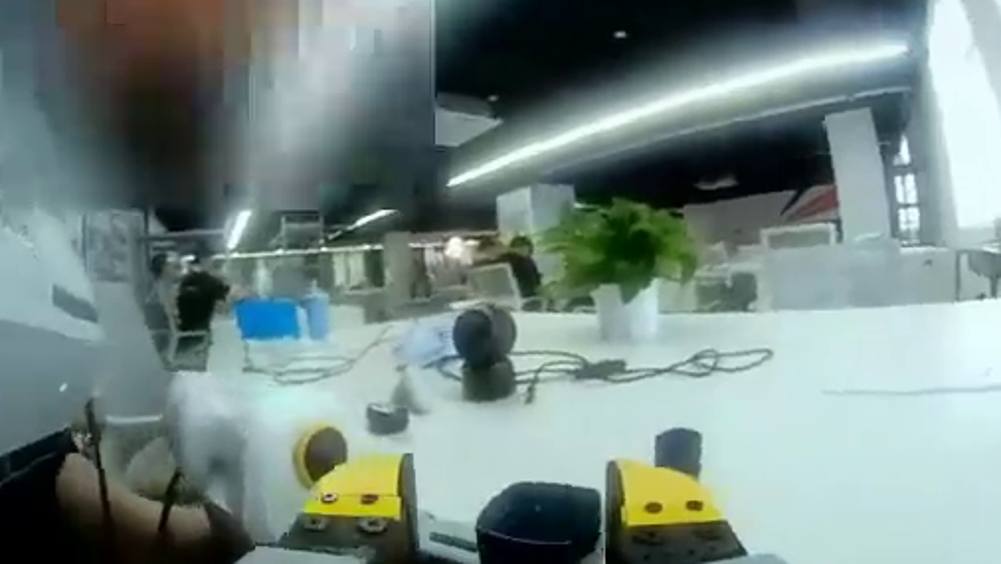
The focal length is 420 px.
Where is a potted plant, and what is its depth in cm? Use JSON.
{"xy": [616, 248], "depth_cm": 86.3}
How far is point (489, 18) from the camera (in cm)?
258.3
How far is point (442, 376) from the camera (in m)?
0.72
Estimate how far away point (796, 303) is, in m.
1.20
